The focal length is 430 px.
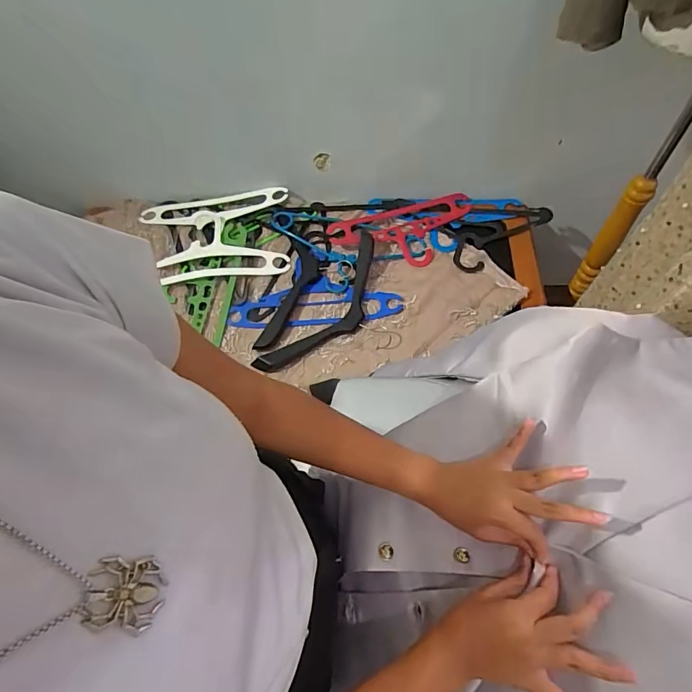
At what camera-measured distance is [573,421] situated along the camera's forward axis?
420 mm

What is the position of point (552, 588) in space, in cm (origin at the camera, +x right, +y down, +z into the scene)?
(17.9, 21.1, 37.8)

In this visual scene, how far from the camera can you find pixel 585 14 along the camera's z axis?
0.67 metres

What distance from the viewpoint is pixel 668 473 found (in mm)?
395

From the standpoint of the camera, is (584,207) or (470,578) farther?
(584,207)

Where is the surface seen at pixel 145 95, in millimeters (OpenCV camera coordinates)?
(-380, -474, 822)

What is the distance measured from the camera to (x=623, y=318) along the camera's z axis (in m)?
0.48

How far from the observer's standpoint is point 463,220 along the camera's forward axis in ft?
3.60

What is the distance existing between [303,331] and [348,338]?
106 millimetres

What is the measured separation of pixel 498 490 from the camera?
0.39 m

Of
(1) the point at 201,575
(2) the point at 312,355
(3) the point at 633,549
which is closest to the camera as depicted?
(1) the point at 201,575

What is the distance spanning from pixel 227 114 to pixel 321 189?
0.38m

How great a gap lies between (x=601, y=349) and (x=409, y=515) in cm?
26.1

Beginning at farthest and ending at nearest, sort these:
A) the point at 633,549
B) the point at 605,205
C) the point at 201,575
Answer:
1. the point at 605,205
2. the point at 633,549
3. the point at 201,575

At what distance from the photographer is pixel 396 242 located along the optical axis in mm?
1056

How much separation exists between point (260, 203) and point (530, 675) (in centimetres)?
105.8

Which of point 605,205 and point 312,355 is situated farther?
point 605,205

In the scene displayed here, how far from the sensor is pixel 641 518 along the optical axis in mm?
385

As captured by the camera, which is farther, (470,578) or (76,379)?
(470,578)

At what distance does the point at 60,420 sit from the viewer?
0.593 ft

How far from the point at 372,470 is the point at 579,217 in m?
1.04

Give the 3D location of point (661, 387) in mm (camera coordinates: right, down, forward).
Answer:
(312, 41, 429)
